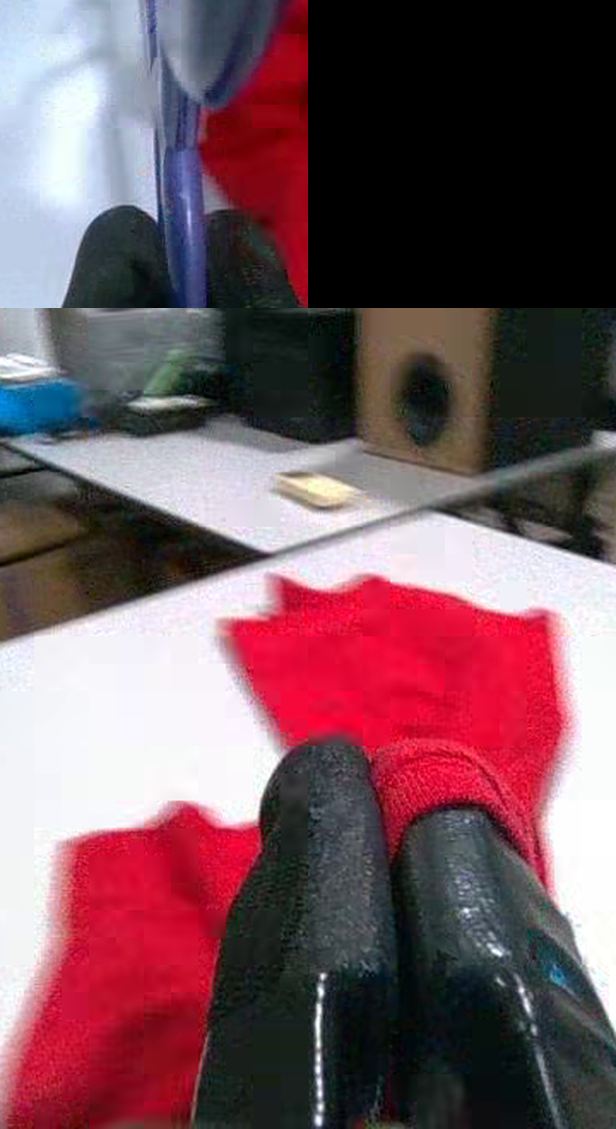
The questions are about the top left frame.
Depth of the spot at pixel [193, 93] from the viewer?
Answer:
6.8 centimeters
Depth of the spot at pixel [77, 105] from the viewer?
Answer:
19.7 centimeters
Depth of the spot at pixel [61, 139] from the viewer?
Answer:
18.8 centimeters
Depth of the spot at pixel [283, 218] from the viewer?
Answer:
18.0 centimeters
